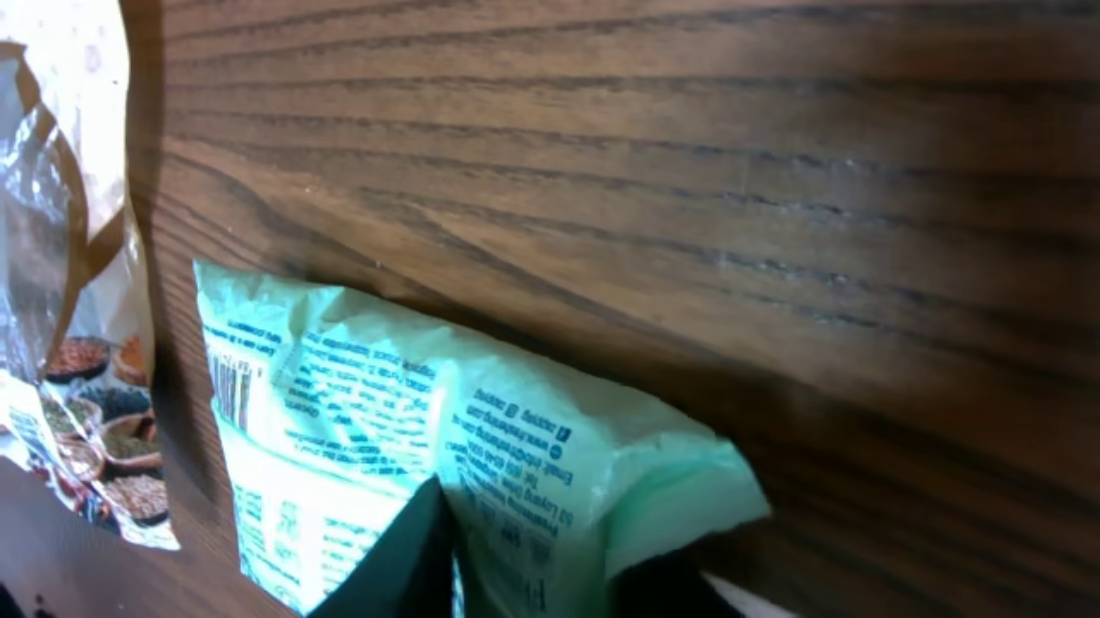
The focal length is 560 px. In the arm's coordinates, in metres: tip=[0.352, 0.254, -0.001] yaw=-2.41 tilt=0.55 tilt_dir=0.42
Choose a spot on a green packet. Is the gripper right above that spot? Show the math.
Green packet: at (372, 397)
Where the gripper would land: (543, 511)
Offset right in the image ≈ -0.030 m
Offset up in the image ≈ 0.018 m
Image right, in the arm's axes = (cos(yaw), sin(yaw)) = (cos(-2.41), sin(-2.41)) = (-0.744, -0.668)
Image up, in the arm's axes = (-sin(yaw), cos(yaw)) = (0.668, -0.744)
Move = offset right × image right + offset up × image up = -0.030 × (-0.744, -0.668) + 0.018 × (0.668, -0.744) = (0.034, 0.007) m
Goal = tip + move = (0.352, 0.254) + (0.034, 0.007) = (0.386, 0.261) m
Length of the move = √(0.034² + 0.007²) = 0.035 m
Lined up (within 0.02 m)? 0.035 ≥ 0.02, so no
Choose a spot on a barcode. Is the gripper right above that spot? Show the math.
Barcode: at (234, 371)
Where the gripper would land: (543, 511)
Offset right in the image ≈ -0.073 m
Offset up in the image ≈ 0.013 m
Image right, in the arm's axes = (cos(yaw), sin(yaw)) = (cos(-2.41), sin(-2.41)) = (-0.744, -0.668)
Image up, in the arm's axes = (-sin(yaw), cos(yaw)) = (0.668, -0.744)
Move = offset right × image right + offset up × image up = -0.073 × (-0.744, -0.668) + 0.013 × (0.668, -0.744) = (0.063, 0.039) m
Goal = tip + move = (0.352, 0.254) + (0.063, 0.039) = (0.415, 0.293) m
Length of the move = √(0.063² + 0.039²) = 0.074 m
Lined up (within 0.02 m)? 0.074 ≥ 0.02, so no
